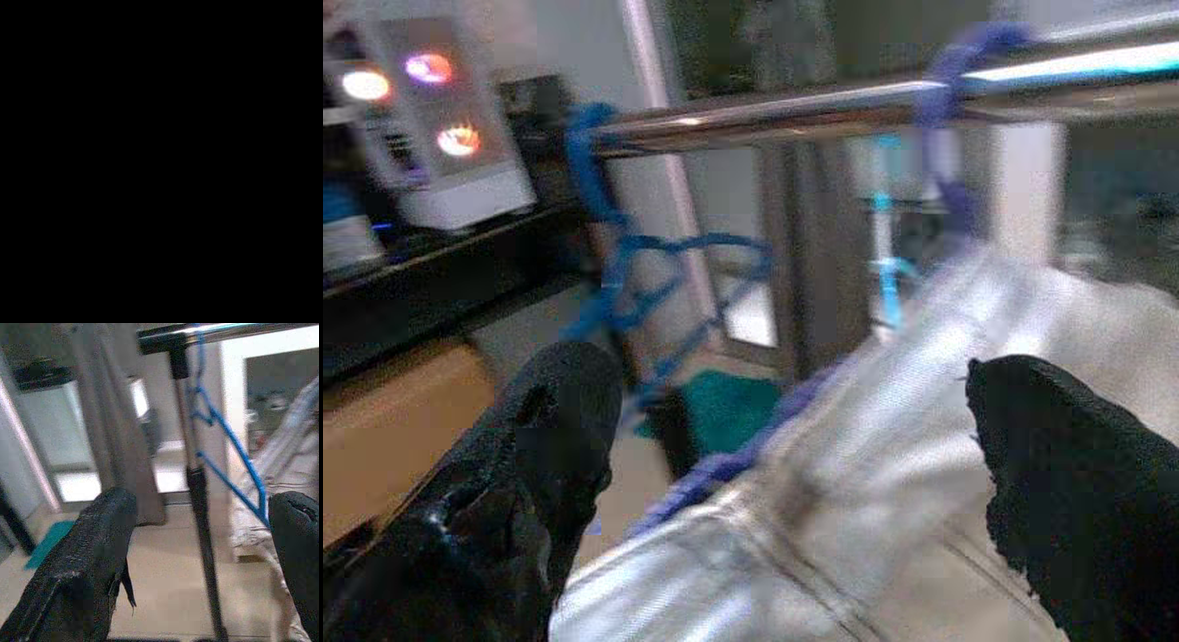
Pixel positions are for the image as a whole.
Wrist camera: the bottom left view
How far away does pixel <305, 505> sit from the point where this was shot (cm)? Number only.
8.0

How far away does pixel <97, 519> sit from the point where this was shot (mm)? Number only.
77

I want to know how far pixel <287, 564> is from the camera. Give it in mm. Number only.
83

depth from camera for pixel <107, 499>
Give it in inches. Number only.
3.5

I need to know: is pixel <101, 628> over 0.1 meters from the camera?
No.

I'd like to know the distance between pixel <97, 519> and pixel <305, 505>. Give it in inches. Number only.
2.5

